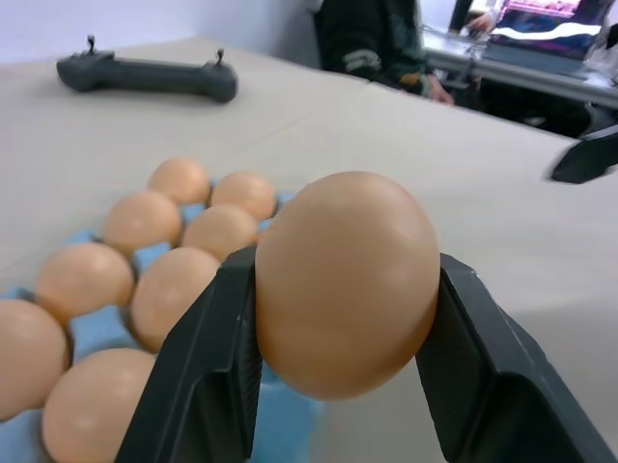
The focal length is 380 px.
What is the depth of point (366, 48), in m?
1.001
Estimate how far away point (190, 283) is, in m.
0.162
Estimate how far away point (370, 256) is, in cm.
7.4
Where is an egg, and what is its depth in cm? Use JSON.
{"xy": [349, 259], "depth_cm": 7.4}
